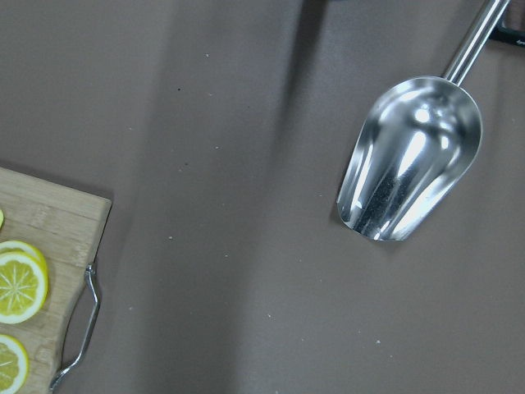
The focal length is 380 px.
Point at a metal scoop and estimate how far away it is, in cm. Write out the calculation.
Position in the image: (410, 157)
Opposite edges: (385, 92), (481, 140)
Apparent size = √((481 − 385)² + (140 − 92)²) = 107 px
Real size ≈ 9.0 cm
Depth = focal length × real size / apparent size = 380 × 9.0 / 107 = 32.0 cm
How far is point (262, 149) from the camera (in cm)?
36.6
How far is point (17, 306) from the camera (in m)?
0.324
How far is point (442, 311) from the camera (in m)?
0.354
